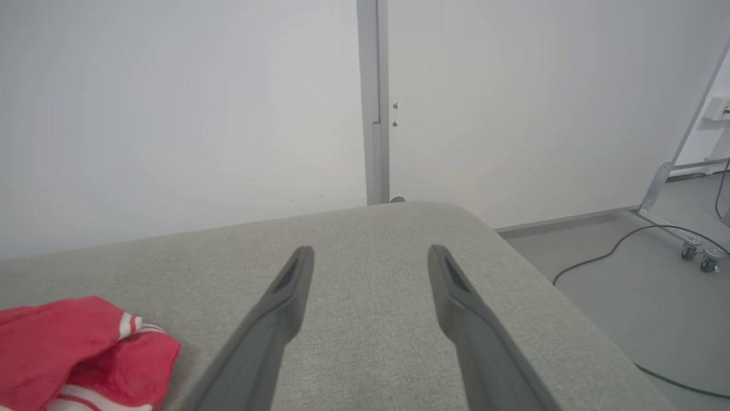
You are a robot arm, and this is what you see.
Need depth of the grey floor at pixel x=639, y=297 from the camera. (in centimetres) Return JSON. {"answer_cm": 79.1}
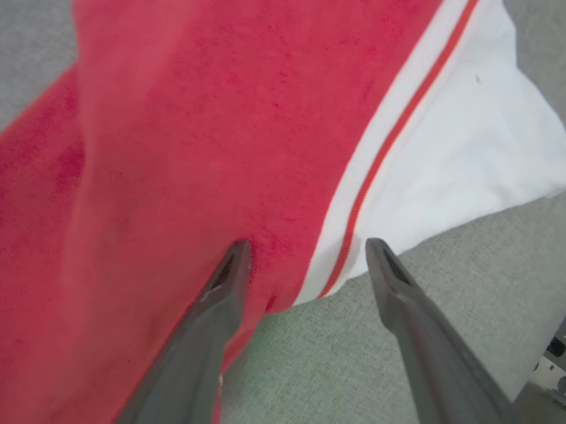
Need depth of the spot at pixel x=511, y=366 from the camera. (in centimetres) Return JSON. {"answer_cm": 16.7}
